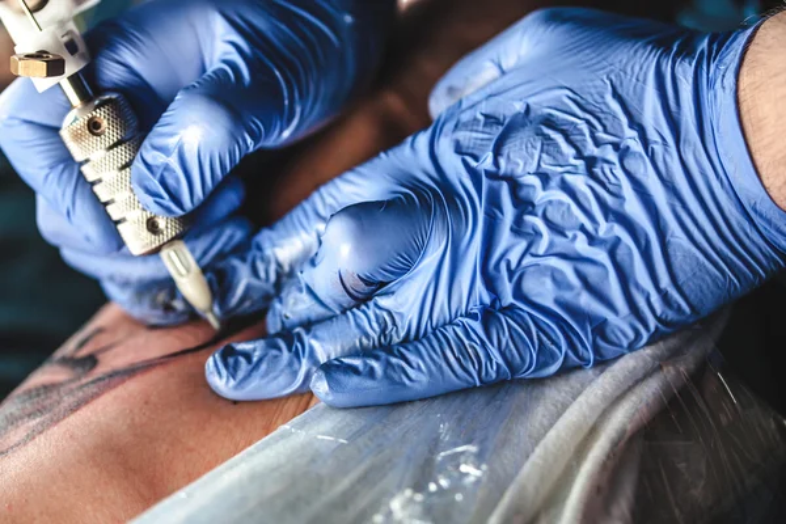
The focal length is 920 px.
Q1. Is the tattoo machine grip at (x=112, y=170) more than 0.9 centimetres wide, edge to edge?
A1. yes

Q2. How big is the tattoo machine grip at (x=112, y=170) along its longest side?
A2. approx. 5.3 centimetres

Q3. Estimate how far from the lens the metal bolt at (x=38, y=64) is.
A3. approx. 27.2 centimetres

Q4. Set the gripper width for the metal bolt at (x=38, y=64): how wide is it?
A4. approx. 0.8 centimetres

